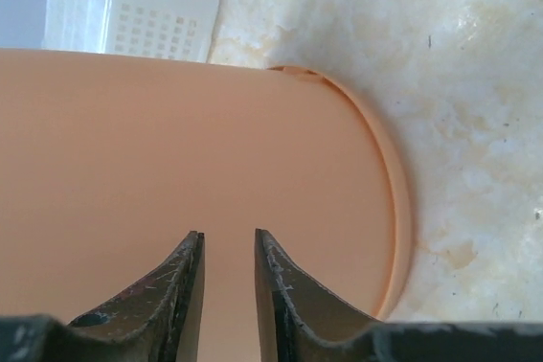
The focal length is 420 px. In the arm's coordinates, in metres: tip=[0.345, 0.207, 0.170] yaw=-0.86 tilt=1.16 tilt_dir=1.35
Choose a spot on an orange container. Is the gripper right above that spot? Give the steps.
Orange container: at (80, 154)
Going straight down, the gripper lands at: (446, 209)
Offset right in the picture ≈ -0.053 m
Offset up in the picture ≈ 0.030 m
Picture right, in the arm's axes = (cos(yaw), sin(yaw)) = (cos(-0.86), sin(-0.86)) = (0.652, -0.758)
Picture up, in the arm's axes = (-sin(yaw), cos(yaw)) = (0.758, 0.652)
Move = offset right × picture right + offset up × picture up = -0.053 × (0.652, -0.758) + 0.030 × (0.758, 0.652) = (-0.012, 0.060) m
New position = tip + move = (0.345, 0.207) + (-0.012, 0.060) = (0.333, 0.267) m
Distance to move = √((-0.012)² + 0.060²) = 0.061 m
Lined up (within 0.02 m)? 0.061 ≥ 0.02, so no
